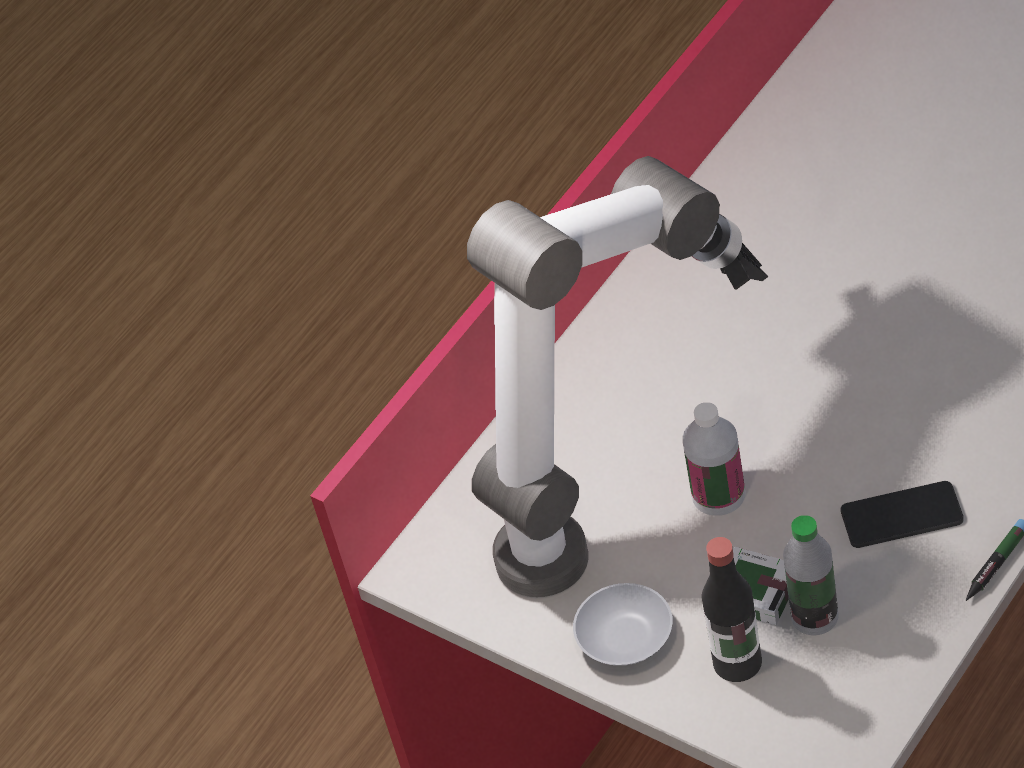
Q1. What is the depth value of the bowl at <622, 624>?
A1. 11.3 feet.

Q2. What is the distance between the camera and the phone at <901, 514>?
A2. 11.5 feet.

Q3. what's the real distance the marker at <997, 559> to the bowl at <622, 624>
A3. 1.5 feet.

Q4. The bottle at <713, 462> is how far from the phone at <901, 514>?
A4. 0.8 feet.

Q5. Is the camera more than 5.9 feet away from pixel <653, 745>?
A5. Yes.

Q6. Looking at this photo, what's the depth of the bottle at <713, 462>?
A6. 11.4 feet.

